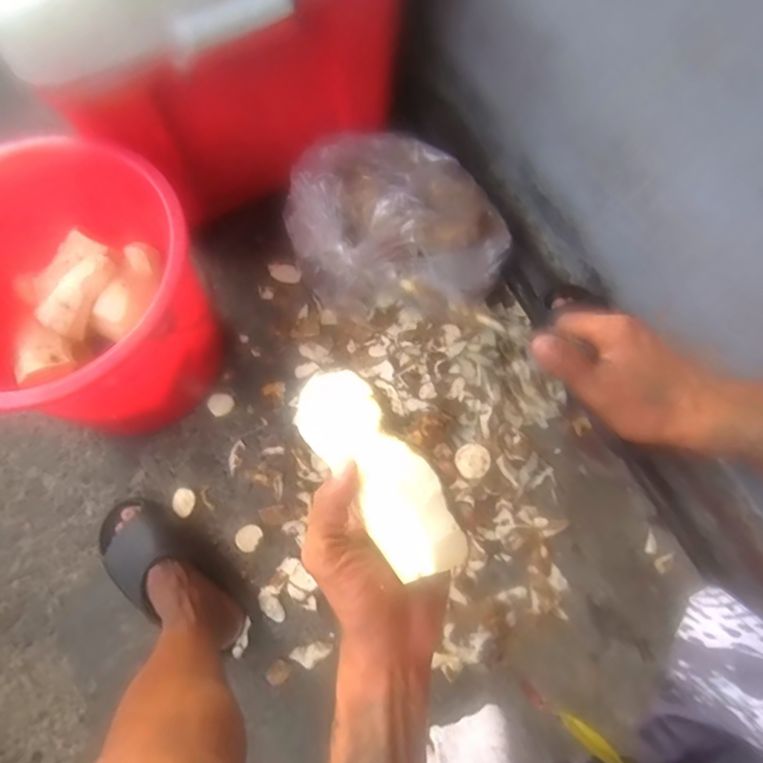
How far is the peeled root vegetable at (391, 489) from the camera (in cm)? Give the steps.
Endpoints: (314, 374), (448, 572)
True size ~ 14.7 cm
Size in pixels = sqrt((448 - 314)**2 + (572 - 374)**2) = 239 px
Focal length ~ 540 px
Distance = focal length * true size / size in pixels = 540 * 14.7 / 239 = 33.2 cm
